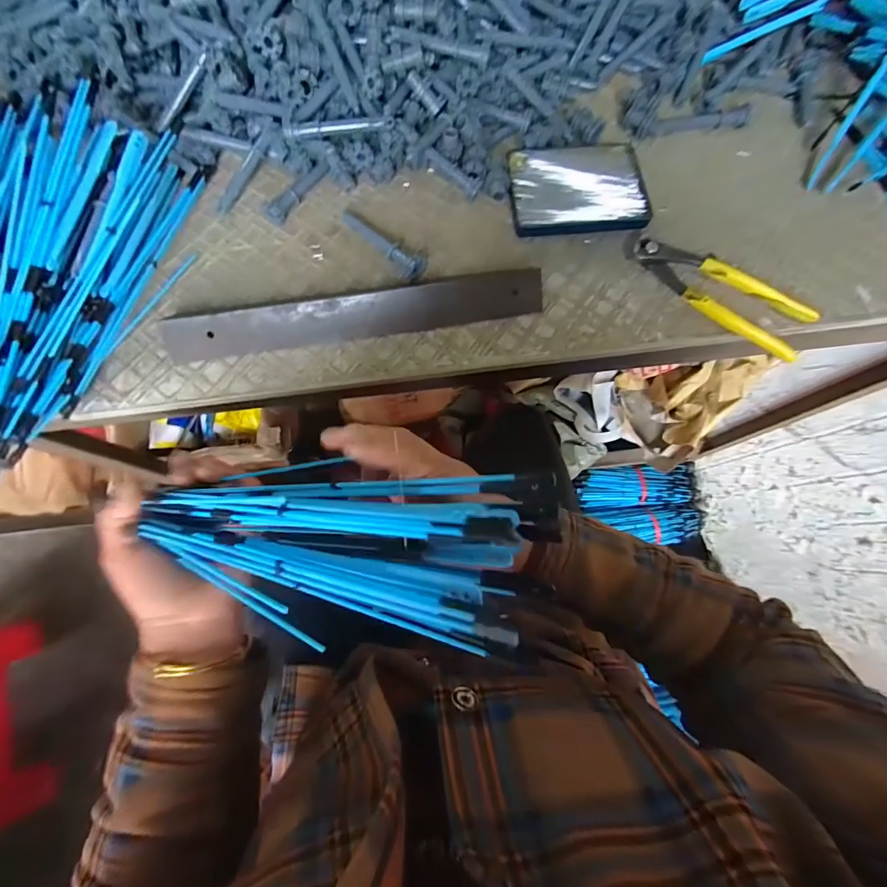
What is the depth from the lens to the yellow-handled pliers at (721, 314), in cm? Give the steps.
Edge pixels: (641, 236), (806, 323)
True span across the line of sight ≈ 16.7 cm
Apparent span = sqrt((806 - 641)^2 + (323 - 236)^2) = 187 px
Focal length ≈ 410 px
Depth = focal length * true span / apparent span = 410 * 16.7 / 187 = 36.6 cm
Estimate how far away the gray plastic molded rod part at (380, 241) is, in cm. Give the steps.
Edge pixels: (342, 219), (425, 273)
True span across the line of sight ≈ 8.9 cm
Apparent span = sqrt((425 - 342)^2 + (273 - 219)^2) = 99 px
Depth = focal length * true span / apparent span = 410 * 8.9 / 99 = 36.9 cm
